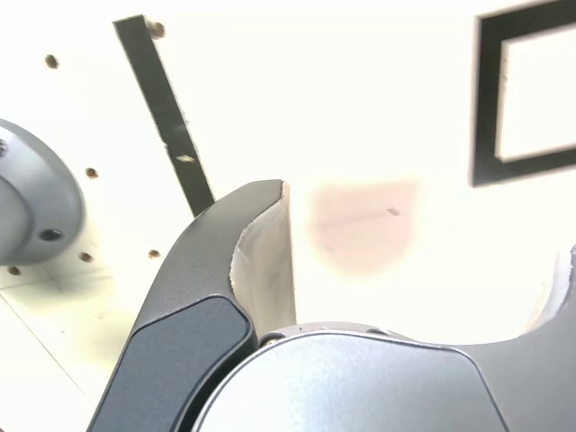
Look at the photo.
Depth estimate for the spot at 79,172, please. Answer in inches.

8.9

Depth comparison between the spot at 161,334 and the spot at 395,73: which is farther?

spot at 395,73

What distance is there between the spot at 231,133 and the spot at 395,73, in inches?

4.1

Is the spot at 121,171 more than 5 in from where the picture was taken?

Yes.

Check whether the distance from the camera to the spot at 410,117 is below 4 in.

No.

